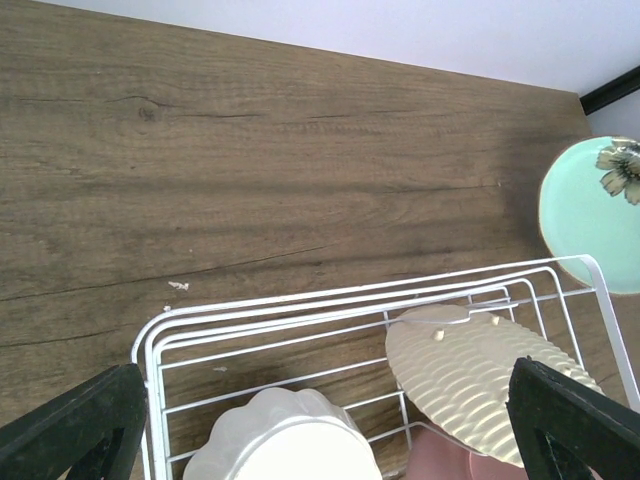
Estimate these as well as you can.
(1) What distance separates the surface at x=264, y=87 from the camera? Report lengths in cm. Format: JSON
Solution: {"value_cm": 38.3}
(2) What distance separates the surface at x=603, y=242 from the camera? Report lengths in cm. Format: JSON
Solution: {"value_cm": 49.0}
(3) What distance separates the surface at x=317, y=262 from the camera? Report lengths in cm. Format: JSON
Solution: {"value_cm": 36.1}
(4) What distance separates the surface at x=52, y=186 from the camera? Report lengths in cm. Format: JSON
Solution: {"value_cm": 27.5}
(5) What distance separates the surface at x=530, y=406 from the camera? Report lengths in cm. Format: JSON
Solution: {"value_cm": 8.5}
